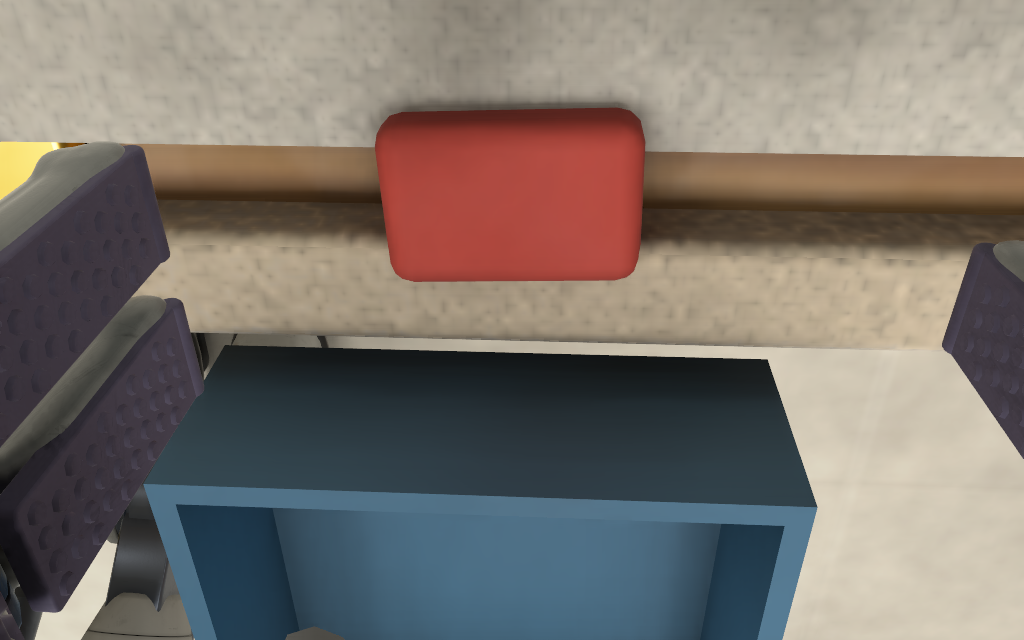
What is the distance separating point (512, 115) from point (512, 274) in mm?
37

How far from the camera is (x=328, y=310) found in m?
0.21

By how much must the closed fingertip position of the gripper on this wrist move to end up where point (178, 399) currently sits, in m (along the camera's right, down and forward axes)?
(-0.061, 0.018, 0.005)

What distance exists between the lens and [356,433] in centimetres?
20.7

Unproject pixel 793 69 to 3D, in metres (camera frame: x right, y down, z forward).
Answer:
(0.060, -0.053, 0.182)

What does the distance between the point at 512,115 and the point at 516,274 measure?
1.44 inches

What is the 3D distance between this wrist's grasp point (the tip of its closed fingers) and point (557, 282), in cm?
7.2

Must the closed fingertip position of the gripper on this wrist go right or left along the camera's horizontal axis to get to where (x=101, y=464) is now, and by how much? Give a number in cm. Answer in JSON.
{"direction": "left", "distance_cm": 6.3}

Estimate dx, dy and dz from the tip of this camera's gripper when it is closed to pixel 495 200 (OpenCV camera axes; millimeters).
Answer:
(-11, -21, 57)

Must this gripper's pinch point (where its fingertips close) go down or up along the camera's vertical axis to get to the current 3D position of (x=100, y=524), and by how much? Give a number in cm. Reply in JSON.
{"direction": "down", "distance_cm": 3.3}

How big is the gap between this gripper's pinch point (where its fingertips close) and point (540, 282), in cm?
7.2

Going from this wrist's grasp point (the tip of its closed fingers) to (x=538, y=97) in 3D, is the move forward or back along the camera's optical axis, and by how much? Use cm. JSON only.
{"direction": "forward", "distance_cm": 5.6}

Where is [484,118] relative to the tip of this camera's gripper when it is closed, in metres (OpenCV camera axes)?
(-0.013, -0.038, 0.053)

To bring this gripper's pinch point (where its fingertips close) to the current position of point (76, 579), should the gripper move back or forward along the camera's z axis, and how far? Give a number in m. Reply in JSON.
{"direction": "back", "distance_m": 0.023}

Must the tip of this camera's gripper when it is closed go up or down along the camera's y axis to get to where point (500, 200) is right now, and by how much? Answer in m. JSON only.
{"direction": "up", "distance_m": 0.021}

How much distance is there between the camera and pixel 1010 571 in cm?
129.8

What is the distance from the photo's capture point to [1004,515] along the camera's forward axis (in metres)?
1.24

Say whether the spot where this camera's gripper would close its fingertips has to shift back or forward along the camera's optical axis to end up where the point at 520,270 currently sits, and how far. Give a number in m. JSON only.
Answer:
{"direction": "forward", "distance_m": 0.067}

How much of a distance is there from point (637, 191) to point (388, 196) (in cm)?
5.6

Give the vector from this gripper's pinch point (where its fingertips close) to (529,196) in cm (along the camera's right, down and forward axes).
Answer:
(-0.3, -2.2, 5.6)
